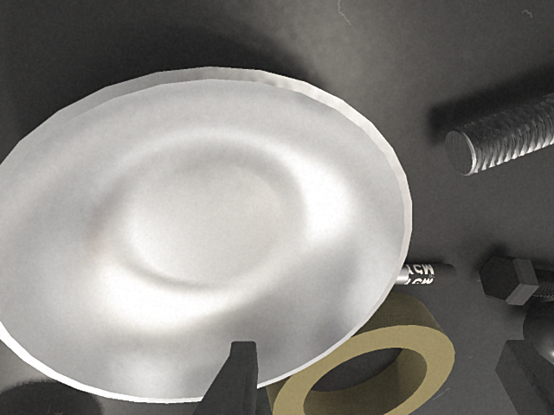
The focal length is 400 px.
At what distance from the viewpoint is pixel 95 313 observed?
0.160 metres

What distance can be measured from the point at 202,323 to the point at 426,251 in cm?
12.0

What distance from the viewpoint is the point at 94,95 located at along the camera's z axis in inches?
3.75

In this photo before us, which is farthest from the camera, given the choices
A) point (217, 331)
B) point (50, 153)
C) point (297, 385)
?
point (297, 385)

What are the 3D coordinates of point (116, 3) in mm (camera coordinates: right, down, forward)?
(-47, -59, 116)

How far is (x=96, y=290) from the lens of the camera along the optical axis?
0.159 meters

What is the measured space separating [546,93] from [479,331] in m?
0.168

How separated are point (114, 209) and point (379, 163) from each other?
97 mm

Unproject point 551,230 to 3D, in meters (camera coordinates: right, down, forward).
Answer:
(0.156, 0.013, 0.227)

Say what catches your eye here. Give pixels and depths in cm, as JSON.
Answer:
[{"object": "battery", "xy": [427, 273], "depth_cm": 20.7}, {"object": "bolt", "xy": [514, 280], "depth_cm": 21.0}, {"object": "bowl", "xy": [196, 232], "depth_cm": 16.3}]

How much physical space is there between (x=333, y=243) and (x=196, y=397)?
3.56 inches

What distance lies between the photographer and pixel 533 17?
150mm

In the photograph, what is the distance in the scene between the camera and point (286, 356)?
0.603 feet

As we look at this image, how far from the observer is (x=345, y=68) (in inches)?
5.65

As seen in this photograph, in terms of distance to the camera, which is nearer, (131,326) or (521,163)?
(131,326)

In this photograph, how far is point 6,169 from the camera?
0.100 m

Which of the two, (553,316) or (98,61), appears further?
(553,316)

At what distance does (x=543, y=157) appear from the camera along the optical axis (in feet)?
0.632
